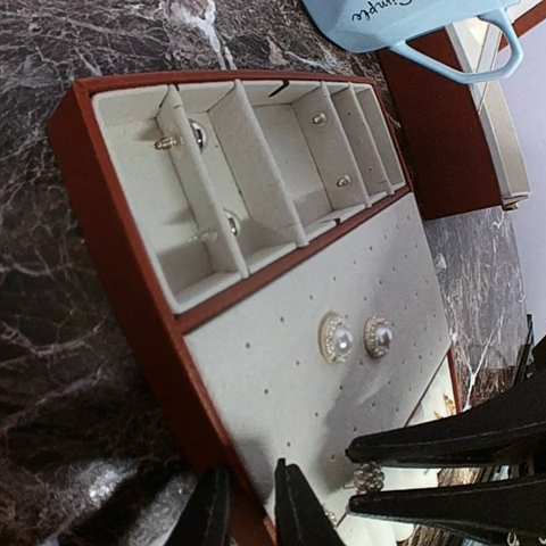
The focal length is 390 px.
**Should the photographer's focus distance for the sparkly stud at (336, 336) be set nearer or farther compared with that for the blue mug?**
Nearer.

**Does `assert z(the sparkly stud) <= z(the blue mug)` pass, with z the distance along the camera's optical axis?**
Yes.

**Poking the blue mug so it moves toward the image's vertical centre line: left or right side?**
Right.

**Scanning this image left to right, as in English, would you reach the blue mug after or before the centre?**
After.

